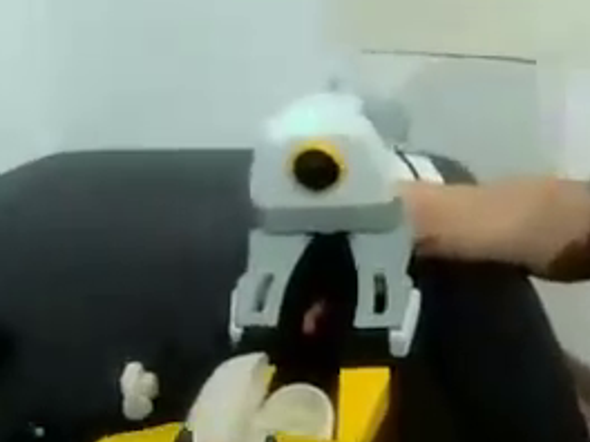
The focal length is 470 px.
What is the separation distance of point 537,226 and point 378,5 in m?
0.415

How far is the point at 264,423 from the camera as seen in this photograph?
0.168 m

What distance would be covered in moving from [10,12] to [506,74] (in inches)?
29.83

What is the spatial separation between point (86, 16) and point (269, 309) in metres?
0.665

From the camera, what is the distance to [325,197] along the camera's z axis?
23.8 cm

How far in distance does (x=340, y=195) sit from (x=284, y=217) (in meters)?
0.034

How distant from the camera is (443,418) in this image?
0.204 metres

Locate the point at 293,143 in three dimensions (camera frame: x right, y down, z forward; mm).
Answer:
(0, -36, 223)

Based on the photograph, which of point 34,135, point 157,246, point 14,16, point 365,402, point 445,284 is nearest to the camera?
point 365,402

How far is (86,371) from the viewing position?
0.761ft

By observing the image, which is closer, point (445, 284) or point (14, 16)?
point (445, 284)

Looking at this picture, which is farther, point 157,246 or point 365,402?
point 157,246

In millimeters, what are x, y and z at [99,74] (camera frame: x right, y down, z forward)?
(-317, -243, 707)

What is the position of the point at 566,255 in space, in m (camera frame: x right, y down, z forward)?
(0.222, 0.028, 0.339)

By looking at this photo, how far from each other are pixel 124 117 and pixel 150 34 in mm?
147

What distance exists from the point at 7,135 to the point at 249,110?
1.272ft

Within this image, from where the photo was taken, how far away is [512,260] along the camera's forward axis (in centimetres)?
34.3

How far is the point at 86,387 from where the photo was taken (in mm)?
220

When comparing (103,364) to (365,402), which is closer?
(365,402)

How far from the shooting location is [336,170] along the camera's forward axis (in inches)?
8.97

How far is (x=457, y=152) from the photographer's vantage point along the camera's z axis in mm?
668

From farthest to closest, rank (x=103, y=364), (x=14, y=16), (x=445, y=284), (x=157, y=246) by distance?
(x=14, y=16)
(x=157, y=246)
(x=445, y=284)
(x=103, y=364)

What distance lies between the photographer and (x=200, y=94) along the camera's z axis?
70.0 cm
